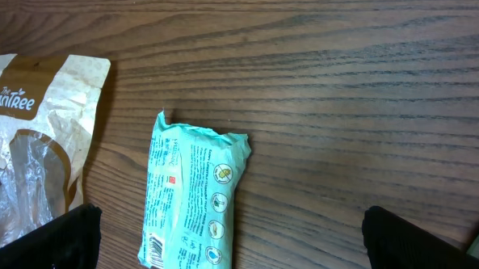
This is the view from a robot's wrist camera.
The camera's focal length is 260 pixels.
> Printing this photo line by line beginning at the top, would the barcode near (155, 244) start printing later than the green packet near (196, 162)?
yes
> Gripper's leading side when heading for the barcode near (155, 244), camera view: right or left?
left
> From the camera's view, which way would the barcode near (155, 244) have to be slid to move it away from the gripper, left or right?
left
